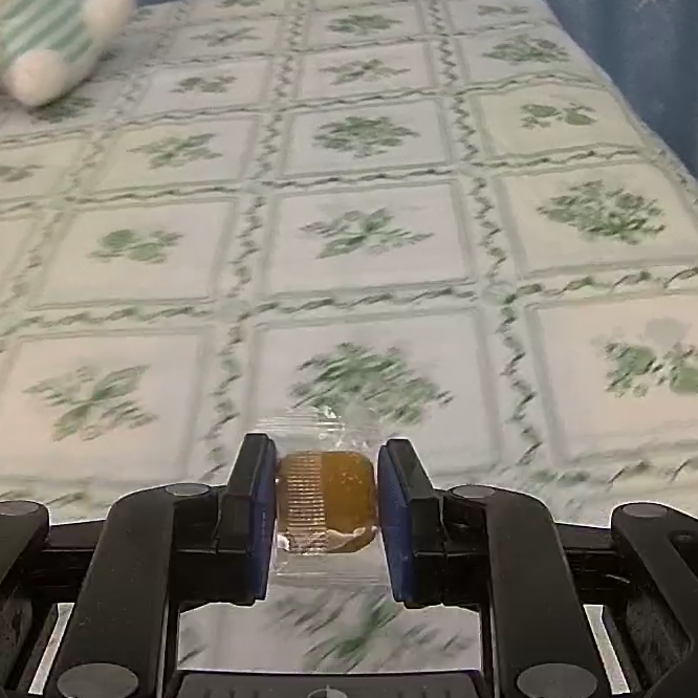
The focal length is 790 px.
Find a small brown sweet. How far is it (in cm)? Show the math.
Location: (325, 493)
Edge pixels: (327, 451), (327, 551)
Span in pixels = 551 - 451 = 100 px
Physical span ≈ 1.7 cm
Depth = focal length · physical span / span in pixels = 790 · 1.7 / 100 = 13.4 cm
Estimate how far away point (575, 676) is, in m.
0.06
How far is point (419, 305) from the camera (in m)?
0.29
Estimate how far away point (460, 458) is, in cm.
23.6
